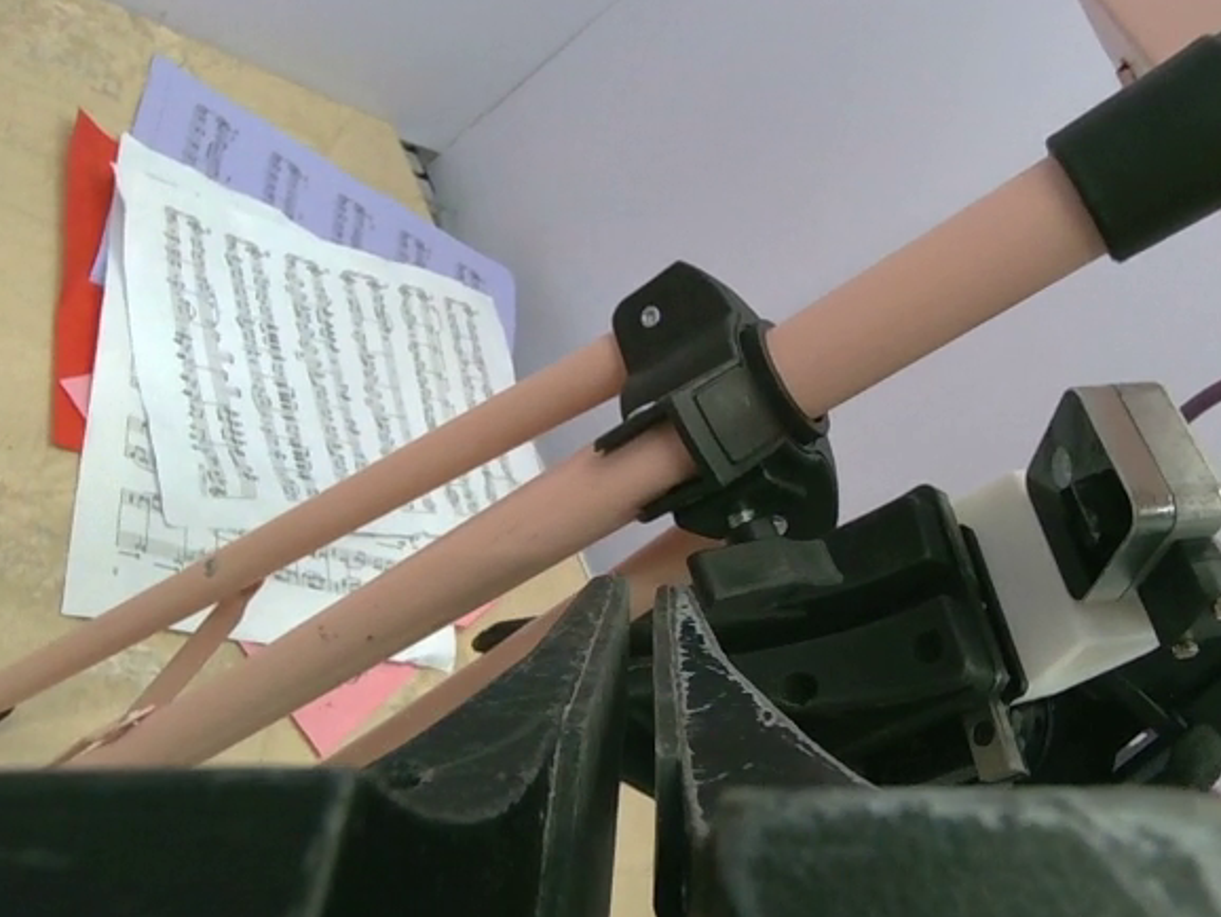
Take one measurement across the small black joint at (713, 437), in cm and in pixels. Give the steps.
Real size ≈ 5.4 cm
Opposite edges: (629, 296), (762, 519)
Size in pixels = sqrt((762 - 629)^2 + (519 - 296)^2) = 260 px
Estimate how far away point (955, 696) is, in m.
0.213
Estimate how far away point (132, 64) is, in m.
0.550
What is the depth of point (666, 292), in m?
0.185
